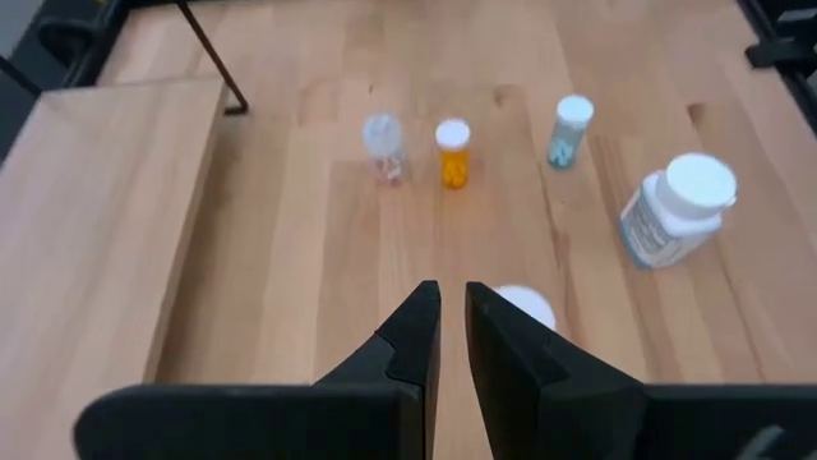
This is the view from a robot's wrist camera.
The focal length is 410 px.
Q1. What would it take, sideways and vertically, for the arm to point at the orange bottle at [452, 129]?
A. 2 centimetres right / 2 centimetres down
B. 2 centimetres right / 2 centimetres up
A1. B

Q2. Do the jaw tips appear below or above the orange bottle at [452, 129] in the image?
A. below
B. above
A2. A

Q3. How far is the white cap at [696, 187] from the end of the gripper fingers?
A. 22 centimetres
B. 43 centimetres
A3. A

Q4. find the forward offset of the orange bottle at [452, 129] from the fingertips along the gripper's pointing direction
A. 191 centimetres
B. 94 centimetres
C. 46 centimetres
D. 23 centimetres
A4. D

